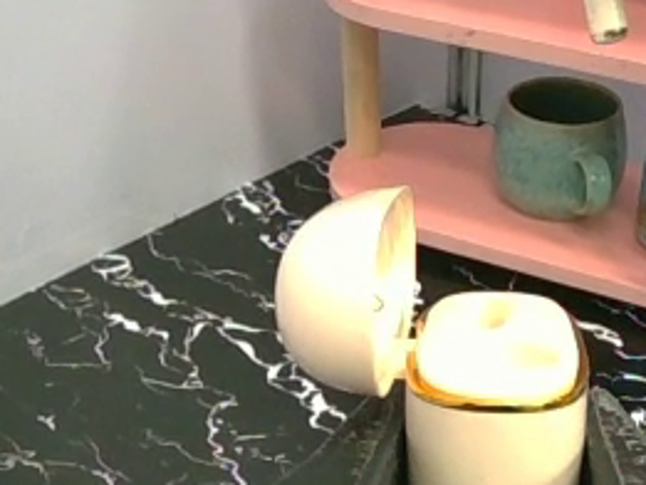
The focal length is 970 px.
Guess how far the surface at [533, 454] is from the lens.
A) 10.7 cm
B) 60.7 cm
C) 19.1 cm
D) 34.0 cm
A
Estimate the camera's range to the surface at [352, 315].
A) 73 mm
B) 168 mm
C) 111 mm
C
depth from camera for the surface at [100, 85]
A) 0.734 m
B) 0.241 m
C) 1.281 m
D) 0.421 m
A
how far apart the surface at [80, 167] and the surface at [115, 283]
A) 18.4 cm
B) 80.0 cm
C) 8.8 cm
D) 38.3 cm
C
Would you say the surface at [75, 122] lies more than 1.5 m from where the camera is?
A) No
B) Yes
A
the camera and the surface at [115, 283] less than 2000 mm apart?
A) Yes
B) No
A
